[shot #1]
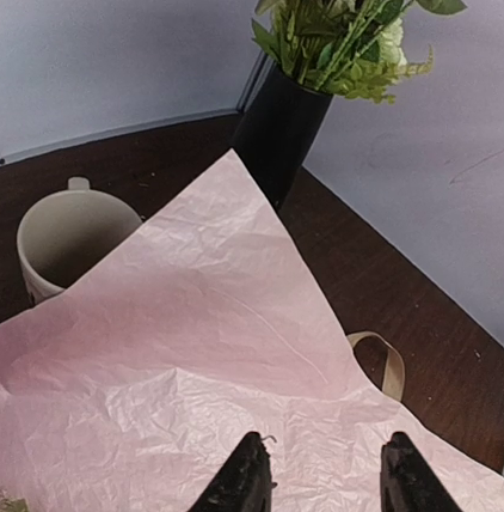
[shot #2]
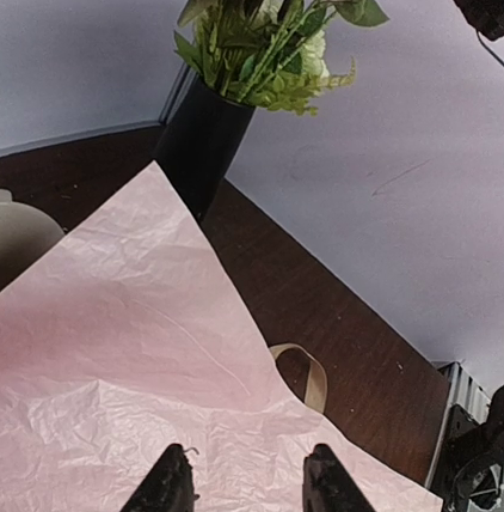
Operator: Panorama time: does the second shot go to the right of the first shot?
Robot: yes
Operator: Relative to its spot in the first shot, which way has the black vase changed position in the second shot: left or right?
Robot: left
